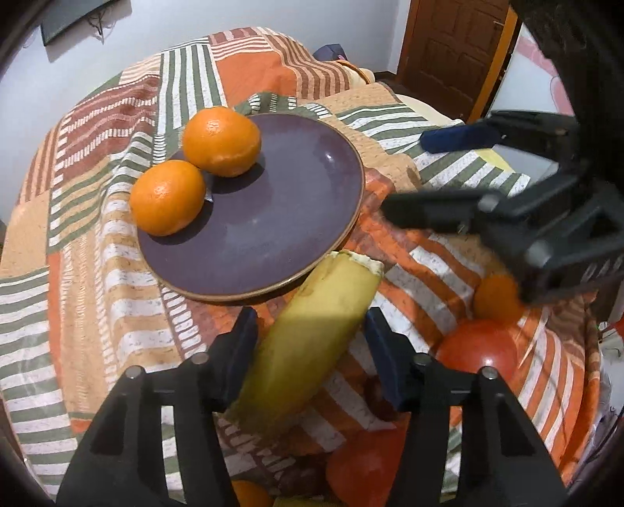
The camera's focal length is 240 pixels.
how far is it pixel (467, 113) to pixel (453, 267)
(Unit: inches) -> 76.5
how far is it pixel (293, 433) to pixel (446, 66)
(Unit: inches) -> 83.9
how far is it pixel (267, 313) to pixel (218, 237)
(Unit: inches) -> 2.7
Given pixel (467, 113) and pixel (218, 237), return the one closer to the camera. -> pixel (218, 237)
